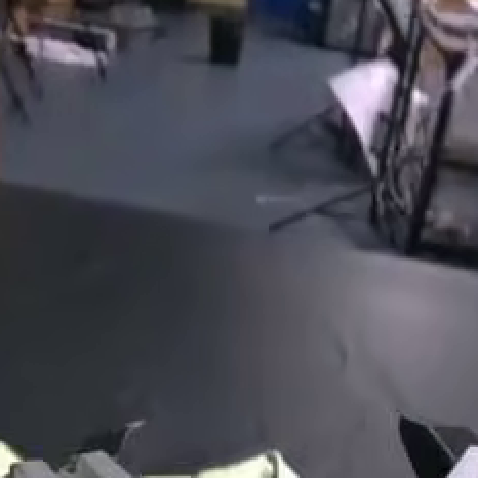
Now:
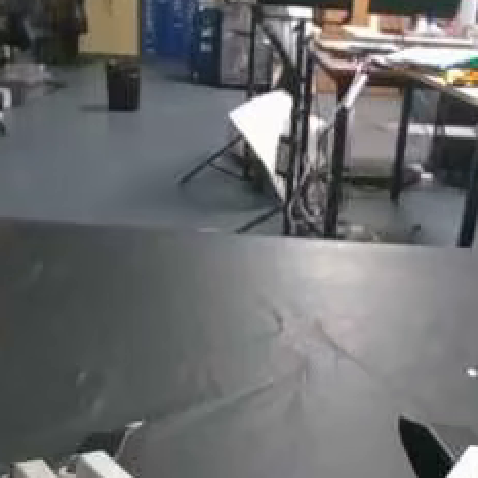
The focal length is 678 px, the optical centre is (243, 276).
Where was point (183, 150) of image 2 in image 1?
[278, 112]
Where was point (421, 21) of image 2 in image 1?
out of view
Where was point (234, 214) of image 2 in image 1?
[323, 185]
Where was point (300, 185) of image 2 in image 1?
[394, 166]
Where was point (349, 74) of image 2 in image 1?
[461, 55]
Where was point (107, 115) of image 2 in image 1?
[207, 68]
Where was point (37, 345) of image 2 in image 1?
[84, 356]
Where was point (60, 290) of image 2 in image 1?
[118, 291]
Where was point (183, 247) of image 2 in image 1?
[255, 253]
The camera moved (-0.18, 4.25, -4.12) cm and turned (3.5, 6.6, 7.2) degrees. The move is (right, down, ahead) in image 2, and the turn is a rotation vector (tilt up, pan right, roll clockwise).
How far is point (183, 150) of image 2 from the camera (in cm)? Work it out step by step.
Match in image 1: (278, 112)
Lens distortion: small
With the camera's turn undone = (278, 112) rotated by (-3.5, -6.6, -7.2) degrees = (182, 157)
Disparity in y = 157 − 150 = 7 px, too small to triangulate
Depth by eye ≈ 413.5 cm
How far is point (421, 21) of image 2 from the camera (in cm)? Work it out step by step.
Match in image 1: out of view, so can't triangulate
Depth by eye ≈ 386.3 cm
